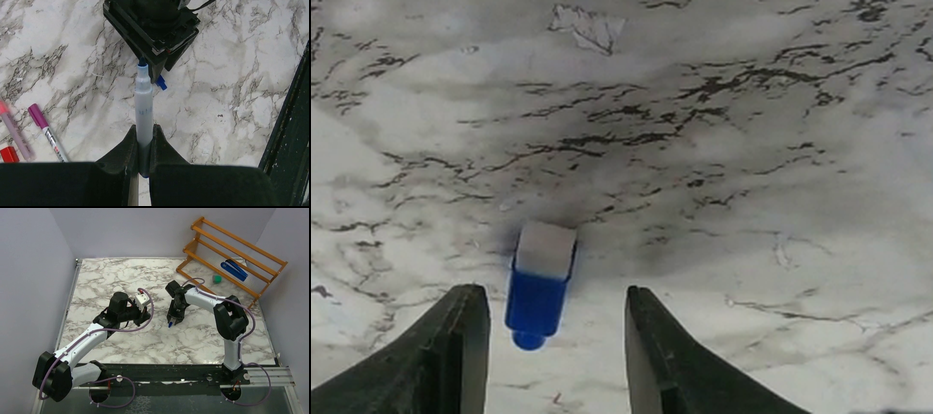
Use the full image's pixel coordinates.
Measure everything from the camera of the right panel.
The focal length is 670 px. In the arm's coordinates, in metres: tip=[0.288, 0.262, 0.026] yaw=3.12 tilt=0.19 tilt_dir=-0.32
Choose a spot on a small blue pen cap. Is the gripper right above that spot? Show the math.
Small blue pen cap: at (539, 285)
Where the gripper would land: (555, 293)
Offset right in the image ≈ -0.003 m
Offset up in the image ≈ 0.002 m
Image right, in the arm's axes = (cos(yaw), sin(yaw)) = (cos(3.12), sin(3.12)) = (-1.000, 0.022)
Image up, in the arm's axes = (-sin(yaw), cos(yaw)) = (-0.022, -1.000)
Move = offset right × image right + offset up × image up = -0.003 × (-1.000, 0.022) + 0.002 × (-0.022, -1.000) = (0.003, -0.002) m
Target = tip + move = (0.288, 0.262) + (0.003, -0.002) = (0.291, 0.260) m
Distance to move = √(0.003² + (-0.002)²) = 0.004 m
Lined up (within 0.02 m)? 0.004 < 0.02, so yes
